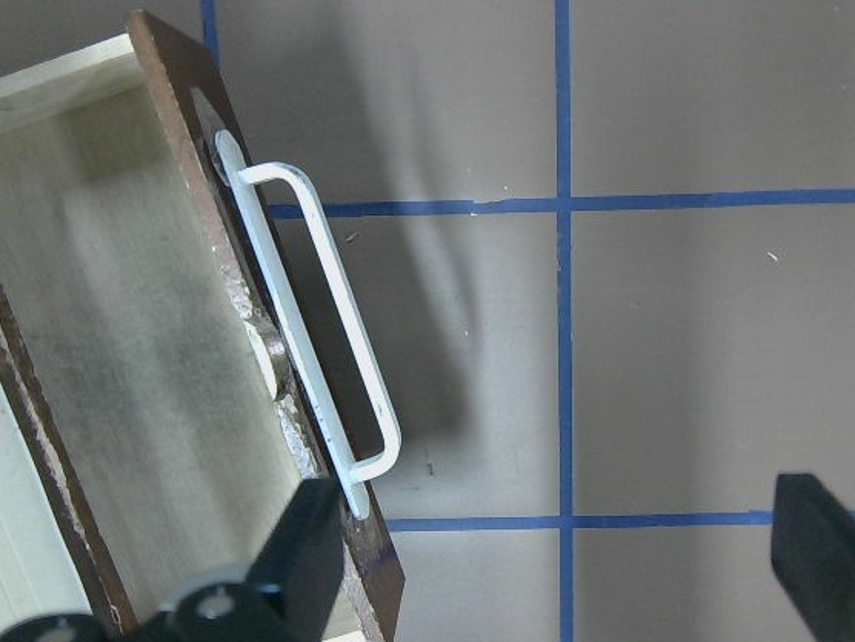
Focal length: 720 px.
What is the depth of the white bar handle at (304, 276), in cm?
37.7
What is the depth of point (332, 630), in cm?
41.2
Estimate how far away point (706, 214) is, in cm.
50.0
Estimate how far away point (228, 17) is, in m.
0.48
